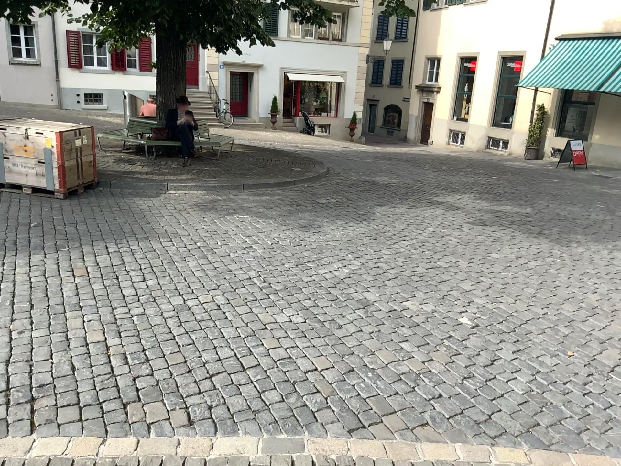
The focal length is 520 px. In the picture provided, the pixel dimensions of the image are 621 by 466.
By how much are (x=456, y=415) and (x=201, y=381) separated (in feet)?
5.56

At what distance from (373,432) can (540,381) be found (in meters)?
1.46

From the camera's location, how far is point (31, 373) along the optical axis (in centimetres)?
341

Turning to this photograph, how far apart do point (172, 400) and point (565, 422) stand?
254cm

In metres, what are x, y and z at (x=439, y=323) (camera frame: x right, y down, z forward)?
(1.17, 0.78, 4.53)

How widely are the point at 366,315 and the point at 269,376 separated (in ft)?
4.23

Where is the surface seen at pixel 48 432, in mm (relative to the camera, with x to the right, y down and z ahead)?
(-1442, 1115, 2902)

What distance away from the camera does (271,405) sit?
3303mm

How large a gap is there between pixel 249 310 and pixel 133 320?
968 mm

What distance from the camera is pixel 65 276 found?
4902mm

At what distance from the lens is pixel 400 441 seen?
3062 mm

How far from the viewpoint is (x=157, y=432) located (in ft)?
9.84

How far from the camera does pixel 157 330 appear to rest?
4086mm

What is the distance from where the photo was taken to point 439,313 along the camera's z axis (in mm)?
4703

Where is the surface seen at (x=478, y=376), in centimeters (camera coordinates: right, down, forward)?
(126, 104, 378)

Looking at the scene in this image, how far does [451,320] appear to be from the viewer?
15.0ft

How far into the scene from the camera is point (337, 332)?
14.0 feet
